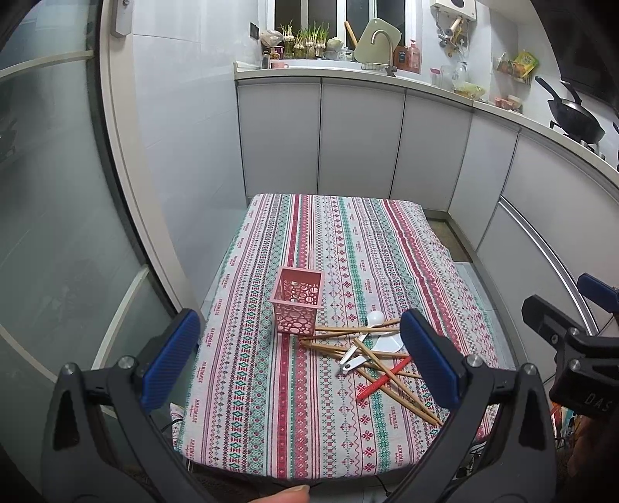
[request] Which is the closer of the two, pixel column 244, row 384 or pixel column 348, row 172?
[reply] Pixel column 244, row 384.
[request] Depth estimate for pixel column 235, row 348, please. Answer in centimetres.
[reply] 40 centimetres.
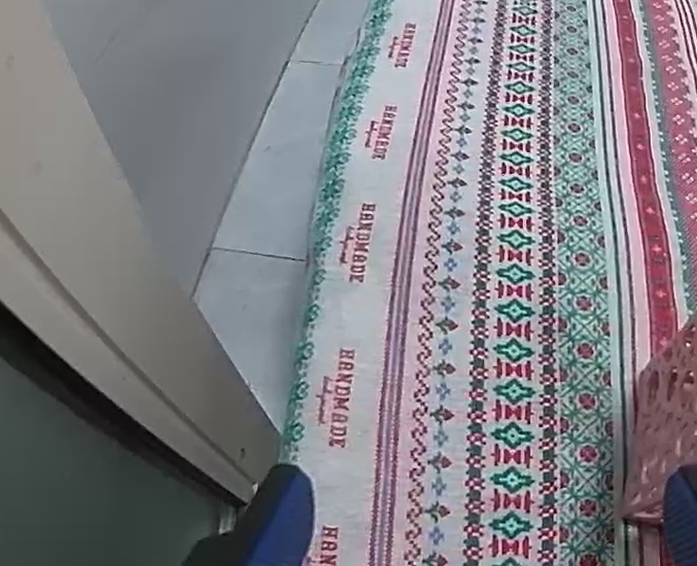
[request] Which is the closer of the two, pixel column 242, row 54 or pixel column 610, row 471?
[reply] Pixel column 610, row 471.
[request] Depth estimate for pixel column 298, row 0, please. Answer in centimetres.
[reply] 80 centimetres.
